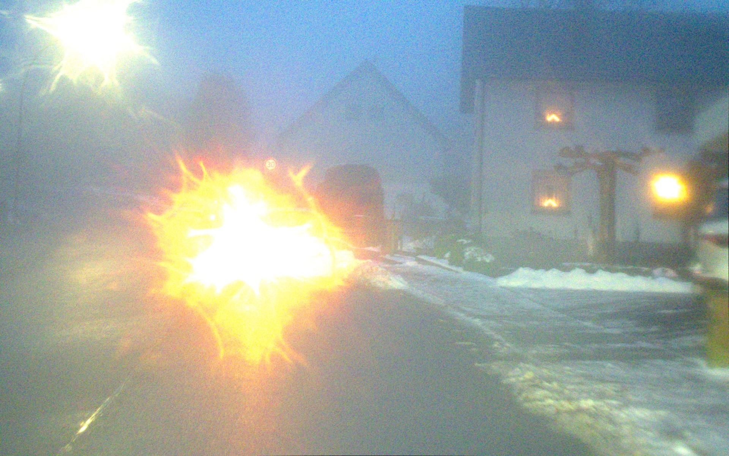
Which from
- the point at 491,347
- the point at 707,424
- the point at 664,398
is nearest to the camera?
the point at 707,424

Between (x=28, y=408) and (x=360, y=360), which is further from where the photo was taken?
(x=360, y=360)

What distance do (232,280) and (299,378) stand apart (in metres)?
9.54

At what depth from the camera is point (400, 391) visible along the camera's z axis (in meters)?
10.6

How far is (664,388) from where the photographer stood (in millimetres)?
11305

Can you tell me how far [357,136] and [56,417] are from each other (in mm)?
64507

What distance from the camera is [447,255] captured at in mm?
30827

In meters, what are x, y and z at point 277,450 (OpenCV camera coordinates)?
(-0.54, 1.44, 8.30)

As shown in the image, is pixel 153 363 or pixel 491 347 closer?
pixel 153 363

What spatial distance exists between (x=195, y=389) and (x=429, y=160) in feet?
207

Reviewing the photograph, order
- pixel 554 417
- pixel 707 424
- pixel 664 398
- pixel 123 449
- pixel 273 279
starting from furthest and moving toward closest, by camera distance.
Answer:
pixel 273 279 → pixel 664 398 → pixel 554 417 → pixel 707 424 → pixel 123 449

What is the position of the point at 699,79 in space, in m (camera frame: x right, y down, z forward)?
(10.79, -4.56, 41.62)

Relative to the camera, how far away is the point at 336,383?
11054mm

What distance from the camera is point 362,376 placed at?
11.8m

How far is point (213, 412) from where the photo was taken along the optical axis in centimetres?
978

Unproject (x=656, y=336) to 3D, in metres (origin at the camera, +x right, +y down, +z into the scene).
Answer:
(3.40, 1.30, 15.01)

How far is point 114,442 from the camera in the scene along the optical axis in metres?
8.35

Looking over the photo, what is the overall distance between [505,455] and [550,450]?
384 millimetres

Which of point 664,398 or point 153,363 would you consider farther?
point 153,363

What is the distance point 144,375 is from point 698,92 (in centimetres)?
3327

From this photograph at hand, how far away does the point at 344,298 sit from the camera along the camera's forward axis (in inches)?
821

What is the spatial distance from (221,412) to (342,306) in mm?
11220

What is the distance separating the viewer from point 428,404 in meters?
10.2
